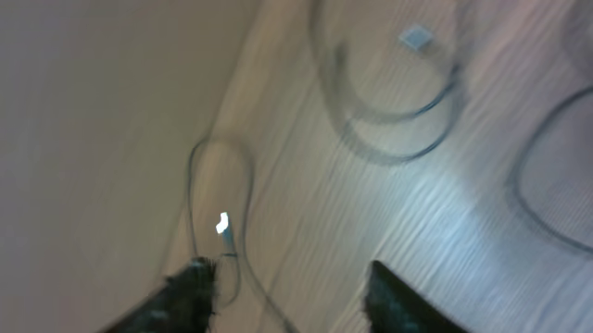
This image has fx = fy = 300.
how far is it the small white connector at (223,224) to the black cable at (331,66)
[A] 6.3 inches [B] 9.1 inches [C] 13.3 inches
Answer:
C
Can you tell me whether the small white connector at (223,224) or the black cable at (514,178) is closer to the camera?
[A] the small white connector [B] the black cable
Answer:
B
